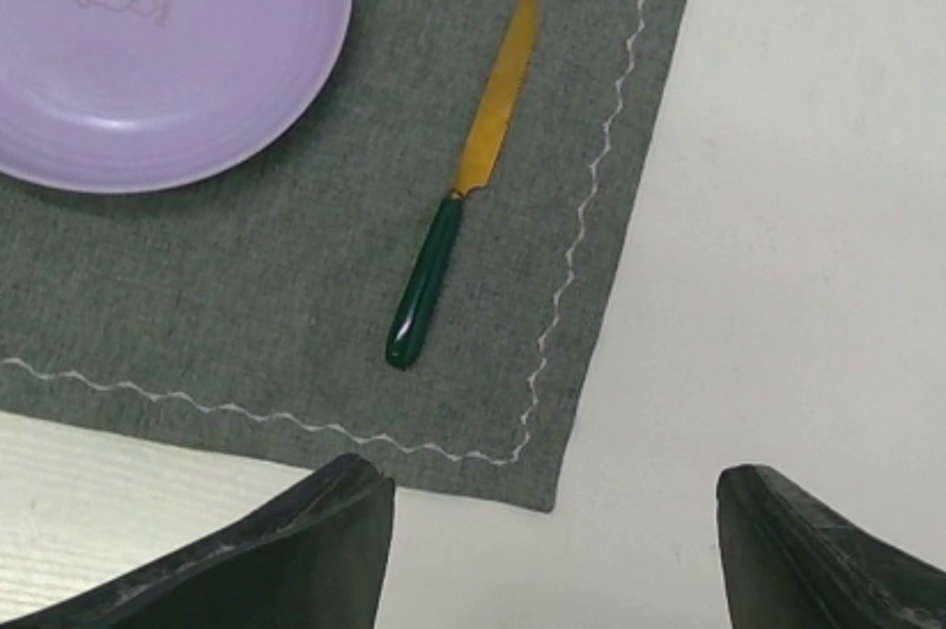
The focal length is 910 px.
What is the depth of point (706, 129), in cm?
46.0
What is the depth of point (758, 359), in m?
0.46
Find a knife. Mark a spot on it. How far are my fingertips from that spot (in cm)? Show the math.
Where the fingertips would meet: pixel (551, 477), depth: about 14.9 cm
Knife: pixel (503, 90), depth: about 43.2 cm
Forward = object depth - fingertip depth = 43.2 - 14.9 = 28.3 cm
Right of the fingertips: about -2.7 cm
Down from the fingertips: about -15.0 cm
Straight-line distance = sqrt(forward^2 + right^2 + down^2) = sqrt(28.3^2 + (-2.7)^2 + (-15.0)^2) = 32.1 cm
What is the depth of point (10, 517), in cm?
36.8
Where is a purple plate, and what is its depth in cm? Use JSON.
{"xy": [104, 5], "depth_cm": 38.7}
